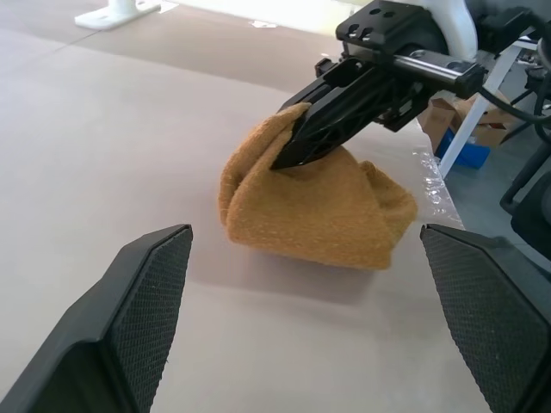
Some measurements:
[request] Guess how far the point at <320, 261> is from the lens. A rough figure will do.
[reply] 16 cm.
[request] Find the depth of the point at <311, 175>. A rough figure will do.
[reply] 18 cm.
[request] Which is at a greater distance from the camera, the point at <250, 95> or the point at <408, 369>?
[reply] The point at <250, 95>.
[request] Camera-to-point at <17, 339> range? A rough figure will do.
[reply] 13 cm.
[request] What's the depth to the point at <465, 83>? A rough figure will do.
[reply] 14 cm.
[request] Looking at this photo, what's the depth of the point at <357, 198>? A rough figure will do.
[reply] 17 cm.
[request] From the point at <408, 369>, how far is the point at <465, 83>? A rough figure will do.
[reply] 12 cm.
